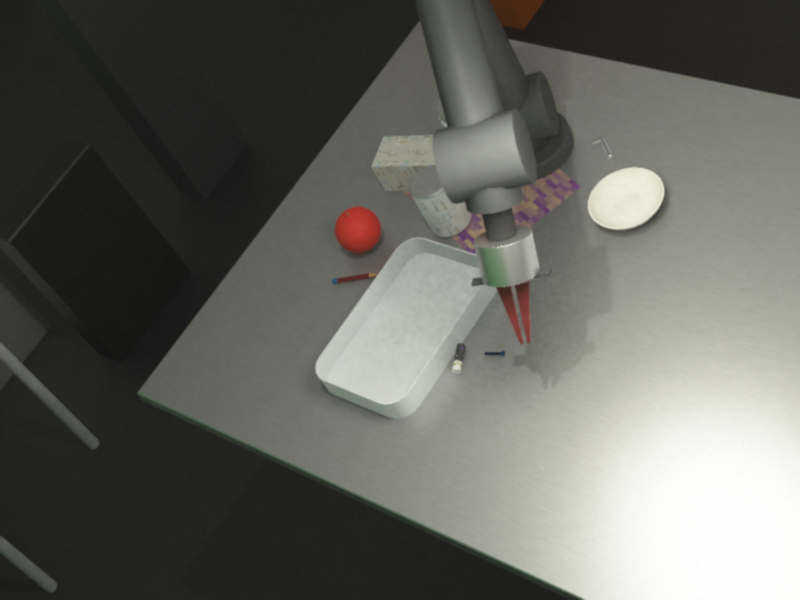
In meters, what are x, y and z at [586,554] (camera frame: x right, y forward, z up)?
(0.260, 2.174, -0.355)

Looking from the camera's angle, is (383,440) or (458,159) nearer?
(458,159)

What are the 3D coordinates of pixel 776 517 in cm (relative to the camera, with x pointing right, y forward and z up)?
(50.7, 209.6, -29.3)

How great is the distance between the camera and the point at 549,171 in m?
2.62

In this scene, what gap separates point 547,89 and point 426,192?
0.888 feet

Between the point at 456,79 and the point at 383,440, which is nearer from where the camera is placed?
the point at 456,79

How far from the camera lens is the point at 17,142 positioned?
464.5cm

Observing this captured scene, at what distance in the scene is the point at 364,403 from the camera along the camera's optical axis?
2.47m

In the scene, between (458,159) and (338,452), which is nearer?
(458,159)

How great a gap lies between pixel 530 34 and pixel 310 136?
2.097 feet

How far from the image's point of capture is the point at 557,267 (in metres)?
2.51

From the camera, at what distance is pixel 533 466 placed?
229.6cm

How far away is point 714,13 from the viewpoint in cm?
383.6

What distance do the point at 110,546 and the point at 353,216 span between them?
129.3 cm

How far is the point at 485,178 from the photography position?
84.13 inches

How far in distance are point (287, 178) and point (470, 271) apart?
1.59m

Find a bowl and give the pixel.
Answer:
[626,198]

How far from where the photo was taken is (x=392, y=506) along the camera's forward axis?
235.1 centimetres

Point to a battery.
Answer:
(458, 358)
